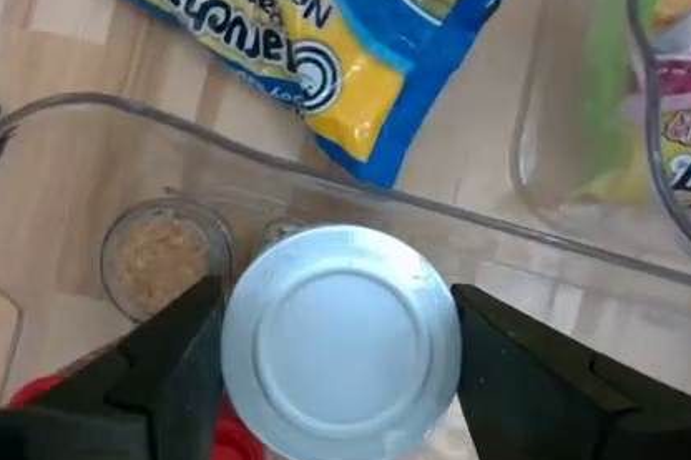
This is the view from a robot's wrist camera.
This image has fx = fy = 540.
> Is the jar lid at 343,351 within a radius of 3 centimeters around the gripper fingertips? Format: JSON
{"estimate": true}
